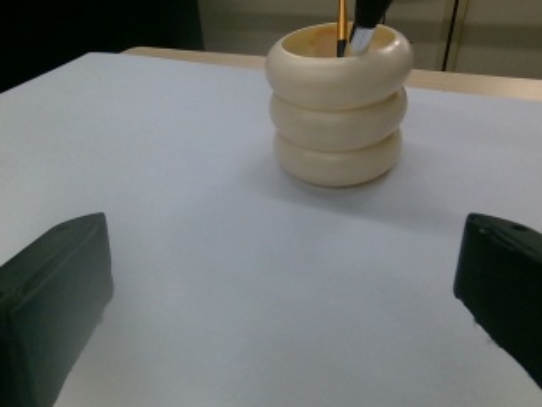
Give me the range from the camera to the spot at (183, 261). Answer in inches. Depth: 9.9 in.
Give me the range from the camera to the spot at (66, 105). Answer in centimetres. Somewhere near 48.3 cm.
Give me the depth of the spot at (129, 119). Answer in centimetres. The spot at (129, 119) sits about 43.1 cm away.
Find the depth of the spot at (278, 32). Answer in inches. About 63.7 in from the camera.
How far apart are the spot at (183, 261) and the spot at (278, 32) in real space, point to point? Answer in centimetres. My estimate is 157.3 cm.
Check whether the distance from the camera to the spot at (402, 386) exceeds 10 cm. Yep
